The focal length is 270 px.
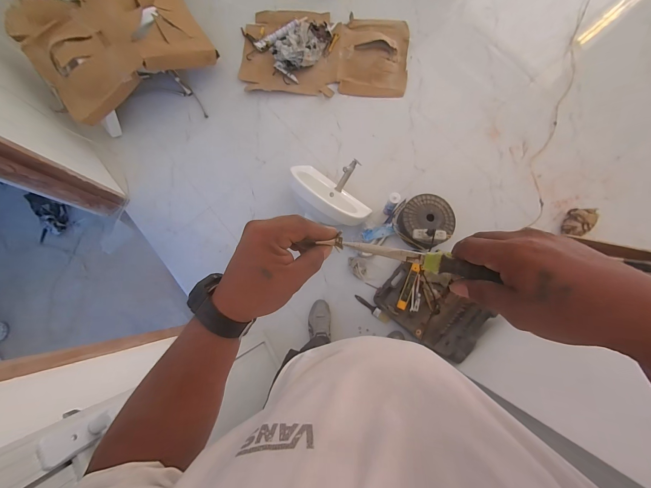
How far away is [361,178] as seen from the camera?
1.52 meters

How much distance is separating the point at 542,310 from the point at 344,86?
1.76 m

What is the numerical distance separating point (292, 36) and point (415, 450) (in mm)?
2049

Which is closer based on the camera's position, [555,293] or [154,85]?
[555,293]

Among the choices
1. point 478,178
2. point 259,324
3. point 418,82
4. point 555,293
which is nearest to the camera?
point 555,293

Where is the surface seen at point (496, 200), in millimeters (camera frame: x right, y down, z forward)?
(925, -238, 1489)

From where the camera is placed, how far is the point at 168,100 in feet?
5.41

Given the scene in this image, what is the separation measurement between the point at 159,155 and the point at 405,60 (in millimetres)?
1598

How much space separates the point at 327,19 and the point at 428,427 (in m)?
2.26

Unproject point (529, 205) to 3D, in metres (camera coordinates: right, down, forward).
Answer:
(1.066, -0.202, 1.437)

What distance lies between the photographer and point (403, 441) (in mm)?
235

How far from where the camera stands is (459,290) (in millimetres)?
262

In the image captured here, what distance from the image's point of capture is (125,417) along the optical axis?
0.930ft

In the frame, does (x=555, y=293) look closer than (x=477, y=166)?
Yes

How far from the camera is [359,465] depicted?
207mm

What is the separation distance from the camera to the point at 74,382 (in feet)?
1.85

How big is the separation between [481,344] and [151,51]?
2.02m

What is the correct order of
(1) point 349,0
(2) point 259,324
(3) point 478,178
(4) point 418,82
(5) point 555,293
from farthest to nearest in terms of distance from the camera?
1. (1) point 349,0
2. (4) point 418,82
3. (3) point 478,178
4. (2) point 259,324
5. (5) point 555,293

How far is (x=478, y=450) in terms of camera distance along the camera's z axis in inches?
9.00

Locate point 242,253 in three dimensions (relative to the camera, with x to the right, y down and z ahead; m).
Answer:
(-0.081, 0.010, 0.269)

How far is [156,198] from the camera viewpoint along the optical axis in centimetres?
153.3

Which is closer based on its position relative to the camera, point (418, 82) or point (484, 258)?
point (484, 258)

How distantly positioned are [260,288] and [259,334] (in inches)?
45.90
